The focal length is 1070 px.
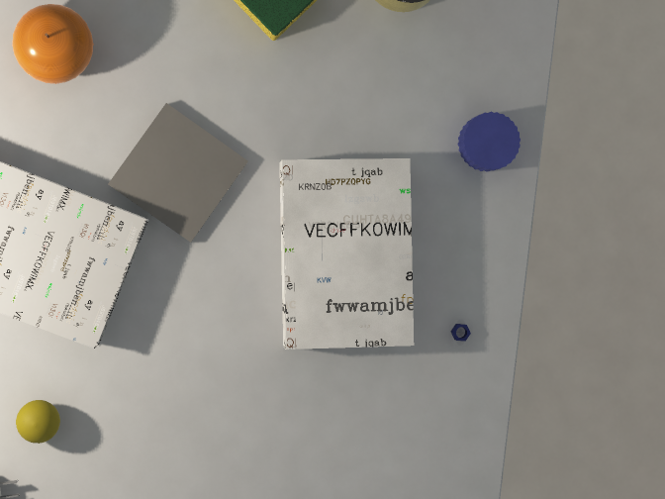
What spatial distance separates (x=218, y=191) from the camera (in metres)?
1.02

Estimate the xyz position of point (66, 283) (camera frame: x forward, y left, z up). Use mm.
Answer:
(982, 244, -31)

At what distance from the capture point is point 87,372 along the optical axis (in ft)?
3.34

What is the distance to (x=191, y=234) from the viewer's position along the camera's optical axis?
3.345 ft

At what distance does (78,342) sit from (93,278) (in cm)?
6.0

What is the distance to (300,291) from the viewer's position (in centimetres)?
100.8

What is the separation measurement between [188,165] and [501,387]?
1.233 ft

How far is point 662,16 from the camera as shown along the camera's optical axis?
1728 millimetres

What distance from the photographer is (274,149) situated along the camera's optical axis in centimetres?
103.9

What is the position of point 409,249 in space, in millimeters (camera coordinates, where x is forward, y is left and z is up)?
(1020, -73, 0)

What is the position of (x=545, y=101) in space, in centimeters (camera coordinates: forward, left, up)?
(107.1, -21.2, 14.7)

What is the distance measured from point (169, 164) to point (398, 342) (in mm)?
275

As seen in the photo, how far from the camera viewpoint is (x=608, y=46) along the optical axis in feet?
5.63

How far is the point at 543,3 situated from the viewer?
1.07 meters

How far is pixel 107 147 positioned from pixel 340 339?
288 millimetres

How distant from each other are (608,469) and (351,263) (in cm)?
88.4

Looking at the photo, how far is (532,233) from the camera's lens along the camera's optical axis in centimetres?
170.1
